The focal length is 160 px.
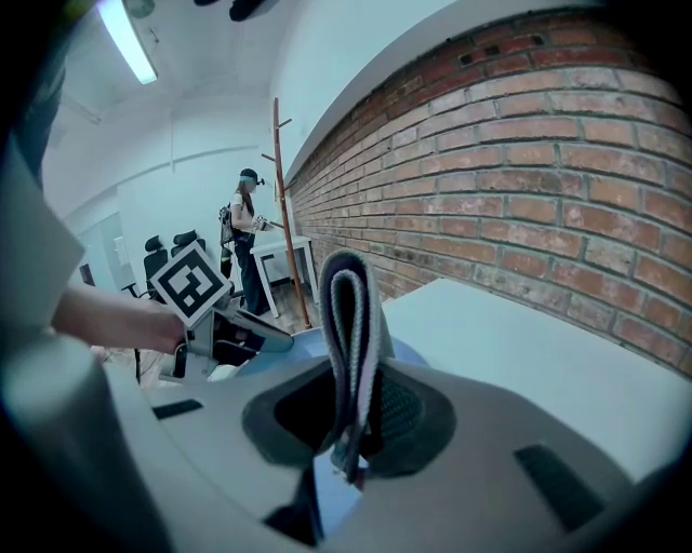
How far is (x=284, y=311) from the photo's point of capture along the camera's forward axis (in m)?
1.741

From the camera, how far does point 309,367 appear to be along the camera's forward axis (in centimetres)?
8.0

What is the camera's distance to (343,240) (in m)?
1.008

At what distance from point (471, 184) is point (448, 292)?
286 mm

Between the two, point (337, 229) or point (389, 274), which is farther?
point (337, 229)

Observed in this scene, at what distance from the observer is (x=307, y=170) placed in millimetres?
1274

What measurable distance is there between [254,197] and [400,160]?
2.181 meters

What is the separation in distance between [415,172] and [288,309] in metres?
1.784

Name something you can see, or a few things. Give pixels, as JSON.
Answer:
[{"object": "person", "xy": [248, 233]}, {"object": "folded cloth", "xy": [350, 336]}]

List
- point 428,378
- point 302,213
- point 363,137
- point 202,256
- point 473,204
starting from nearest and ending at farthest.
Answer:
point 428,378
point 202,256
point 473,204
point 363,137
point 302,213

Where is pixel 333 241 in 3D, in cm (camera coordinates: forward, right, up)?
(114.9, -12.3, 23.1)

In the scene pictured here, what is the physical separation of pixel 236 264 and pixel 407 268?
2.256m

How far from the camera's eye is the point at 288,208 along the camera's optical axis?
2170 millimetres

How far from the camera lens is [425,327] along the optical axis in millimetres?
286

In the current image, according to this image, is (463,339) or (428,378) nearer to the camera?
(428,378)

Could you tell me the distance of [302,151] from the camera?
947 mm

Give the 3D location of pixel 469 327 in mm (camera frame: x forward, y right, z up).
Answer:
(263, 228, -105)

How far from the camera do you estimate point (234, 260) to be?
1949mm
